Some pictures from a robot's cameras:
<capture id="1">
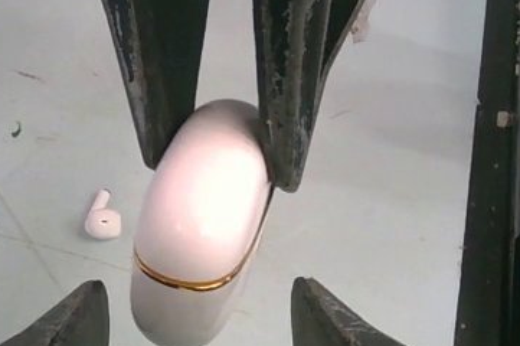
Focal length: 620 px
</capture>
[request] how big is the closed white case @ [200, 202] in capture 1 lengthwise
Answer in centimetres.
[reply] The longest side of the closed white case @ [200, 202] in capture 1 is approximately 5.4 centimeters.
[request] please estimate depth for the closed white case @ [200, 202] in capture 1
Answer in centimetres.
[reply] In camera coordinates, the closed white case @ [200, 202] in capture 1 has a depth of 11.8 centimeters.
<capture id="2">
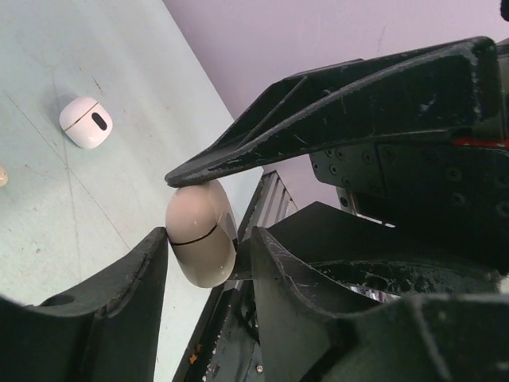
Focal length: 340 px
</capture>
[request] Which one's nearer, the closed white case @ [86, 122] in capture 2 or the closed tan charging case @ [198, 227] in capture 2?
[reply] Between the closed tan charging case @ [198, 227] in capture 2 and the closed white case @ [86, 122] in capture 2, the nearer to the camera turns out to be the closed tan charging case.
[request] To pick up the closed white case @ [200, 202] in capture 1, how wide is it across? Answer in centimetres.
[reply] The breadth of the closed white case @ [200, 202] in capture 1 is about 2.4 centimeters.
